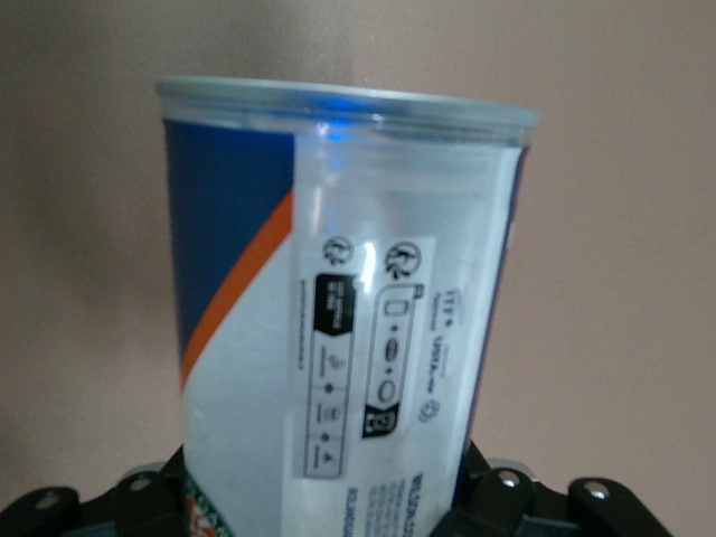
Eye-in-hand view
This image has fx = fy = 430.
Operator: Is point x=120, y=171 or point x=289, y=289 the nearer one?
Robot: The nearer one is point x=289, y=289.
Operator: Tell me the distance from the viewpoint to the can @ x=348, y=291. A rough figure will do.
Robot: Approximately 8 centimetres.
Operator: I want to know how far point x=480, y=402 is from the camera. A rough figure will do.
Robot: It's 21 centimetres away.
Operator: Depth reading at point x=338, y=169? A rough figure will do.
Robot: Depth: 7 centimetres.
